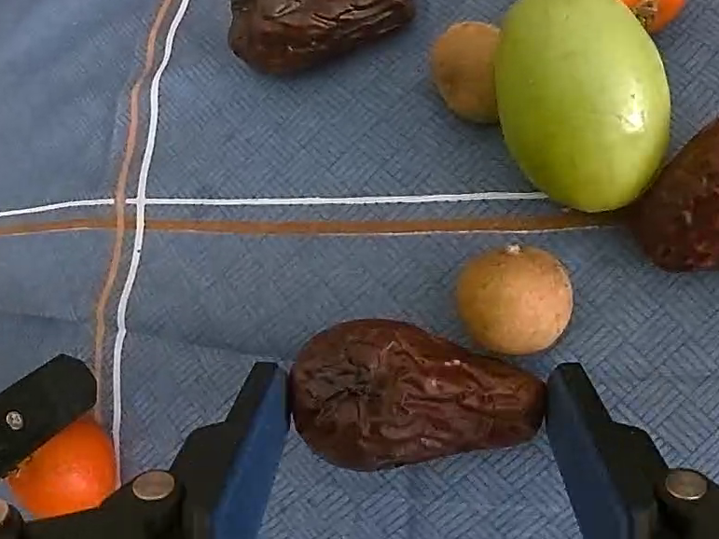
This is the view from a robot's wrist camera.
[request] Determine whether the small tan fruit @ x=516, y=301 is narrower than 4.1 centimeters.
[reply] Yes.
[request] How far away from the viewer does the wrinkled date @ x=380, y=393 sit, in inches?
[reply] 4.3 inches.
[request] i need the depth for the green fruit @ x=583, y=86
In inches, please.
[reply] 4.3 inches.
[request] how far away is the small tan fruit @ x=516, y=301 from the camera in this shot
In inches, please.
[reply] 4.5 inches.
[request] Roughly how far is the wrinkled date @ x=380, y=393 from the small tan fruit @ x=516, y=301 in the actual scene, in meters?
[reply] 0.033 meters.
